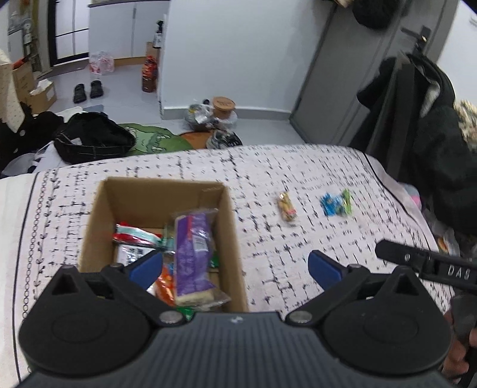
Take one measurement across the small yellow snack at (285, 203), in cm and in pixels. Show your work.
True size ≈ 5.4 cm
Edge pixels: (281, 192), (291, 221)
Apparent size = √((291 - 281)² + (221 - 192)²) = 31 px
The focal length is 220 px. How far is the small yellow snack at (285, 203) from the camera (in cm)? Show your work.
Distance from the camera = focal length × true size / apparent size = 220 × 5.4 / 31 = 38.3 cm
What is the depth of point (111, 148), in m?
0.857
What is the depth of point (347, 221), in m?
0.388
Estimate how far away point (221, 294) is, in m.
0.216
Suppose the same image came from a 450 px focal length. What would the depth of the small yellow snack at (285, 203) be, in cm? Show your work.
Distance from the camera = focal length × true size / apparent size = 450 × 5.4 / 31 = 78.4 cm
